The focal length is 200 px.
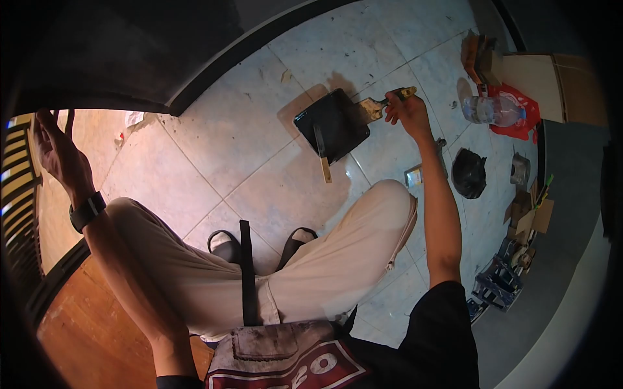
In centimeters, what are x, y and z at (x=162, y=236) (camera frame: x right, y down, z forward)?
(-24.5, 7.3, 26.2)

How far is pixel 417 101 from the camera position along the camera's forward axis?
36.1 cm

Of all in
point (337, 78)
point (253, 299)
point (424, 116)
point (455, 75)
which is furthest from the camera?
point (455, 75)

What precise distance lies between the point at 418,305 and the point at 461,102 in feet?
2.811

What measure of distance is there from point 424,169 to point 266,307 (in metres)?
0.419

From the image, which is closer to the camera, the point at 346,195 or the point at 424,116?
the point at 424,116

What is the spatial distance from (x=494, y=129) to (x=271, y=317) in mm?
1292

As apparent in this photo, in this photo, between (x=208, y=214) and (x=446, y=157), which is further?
(x=446, y=157)

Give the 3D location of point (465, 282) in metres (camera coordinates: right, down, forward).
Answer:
(1.205, 0.698, 1.097)

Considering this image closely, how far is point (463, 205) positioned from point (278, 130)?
938mm

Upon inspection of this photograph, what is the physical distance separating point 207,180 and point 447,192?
2.033ft

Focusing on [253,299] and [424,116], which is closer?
[253,299]

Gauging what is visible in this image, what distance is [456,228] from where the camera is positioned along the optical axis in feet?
1.015

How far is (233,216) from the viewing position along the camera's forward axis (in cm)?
59.4

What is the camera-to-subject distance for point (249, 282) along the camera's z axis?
328mm

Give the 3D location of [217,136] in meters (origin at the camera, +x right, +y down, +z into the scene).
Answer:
(-0.264, -0.161, 0.515)

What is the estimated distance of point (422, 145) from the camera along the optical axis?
1.215 ft

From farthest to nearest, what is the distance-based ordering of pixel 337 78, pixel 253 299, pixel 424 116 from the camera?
pixel 337 78 > pixel 424 116 > pixel 253 299

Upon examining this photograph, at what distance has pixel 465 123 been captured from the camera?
0.670 metres

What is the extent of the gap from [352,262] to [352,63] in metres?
0.565

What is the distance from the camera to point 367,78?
546 millimetres

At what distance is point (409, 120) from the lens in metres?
0.373

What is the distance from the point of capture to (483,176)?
0.668 metres
